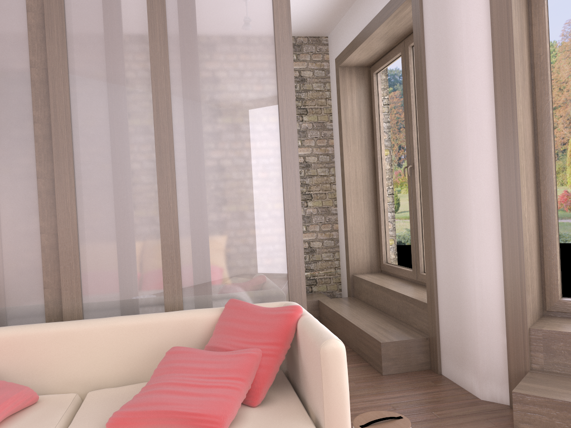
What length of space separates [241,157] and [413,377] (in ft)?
6.59

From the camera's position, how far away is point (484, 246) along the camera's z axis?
3007mm

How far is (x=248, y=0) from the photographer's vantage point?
9.22ft

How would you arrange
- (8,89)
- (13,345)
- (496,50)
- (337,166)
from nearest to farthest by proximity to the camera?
(13,345) < (8,89) < (496,50) < (337,166)

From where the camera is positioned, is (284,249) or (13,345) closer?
(13,345)

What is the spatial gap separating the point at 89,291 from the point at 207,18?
1.65 m

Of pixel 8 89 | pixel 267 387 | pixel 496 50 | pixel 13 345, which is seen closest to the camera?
pixel 267 387

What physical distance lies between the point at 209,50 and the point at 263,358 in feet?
5.56

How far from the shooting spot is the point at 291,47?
2843 mm

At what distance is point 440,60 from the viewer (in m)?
3.32

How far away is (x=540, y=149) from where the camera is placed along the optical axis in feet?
10.2

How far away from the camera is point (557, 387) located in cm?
258

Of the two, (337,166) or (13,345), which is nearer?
(13,345)

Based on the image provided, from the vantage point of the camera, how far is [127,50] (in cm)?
273

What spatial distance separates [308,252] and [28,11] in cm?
385

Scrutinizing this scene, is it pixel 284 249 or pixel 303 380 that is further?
pixel 284 249

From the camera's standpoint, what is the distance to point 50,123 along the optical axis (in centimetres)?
269

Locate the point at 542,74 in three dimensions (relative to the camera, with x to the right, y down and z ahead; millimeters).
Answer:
(1598, -866, 3077)

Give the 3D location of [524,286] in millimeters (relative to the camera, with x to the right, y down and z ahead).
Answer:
(1378, 419, 2845)

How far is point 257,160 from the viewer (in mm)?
2821

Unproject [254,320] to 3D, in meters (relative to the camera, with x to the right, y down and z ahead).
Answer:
(-0.15, 0.50, 2.33)

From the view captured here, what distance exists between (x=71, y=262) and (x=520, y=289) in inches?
99.7

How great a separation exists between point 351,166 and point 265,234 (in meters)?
2.79
